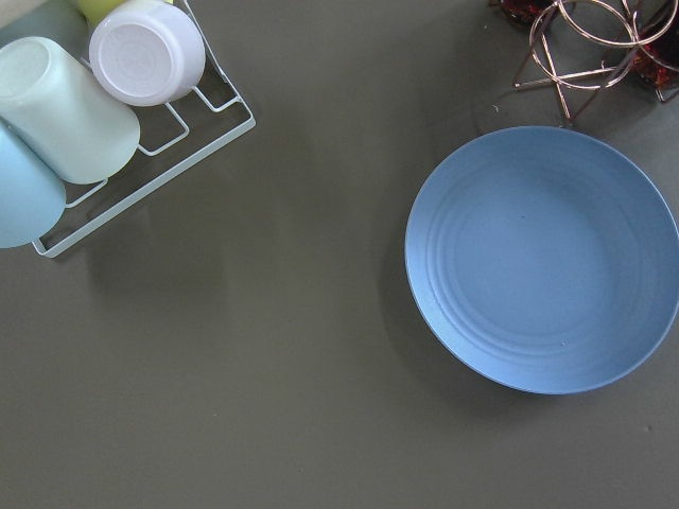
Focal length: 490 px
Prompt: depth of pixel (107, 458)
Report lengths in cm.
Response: Looks like 41.5 cm.

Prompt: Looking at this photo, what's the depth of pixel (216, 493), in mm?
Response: Estimated at 405 mm.

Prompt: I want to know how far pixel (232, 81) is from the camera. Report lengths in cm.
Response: Roughly 48.0 cm.

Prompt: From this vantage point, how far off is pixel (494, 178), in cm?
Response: I'd say 44.4 cm.

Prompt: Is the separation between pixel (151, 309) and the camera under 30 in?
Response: yes

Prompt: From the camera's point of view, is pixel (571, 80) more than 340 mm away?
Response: yes

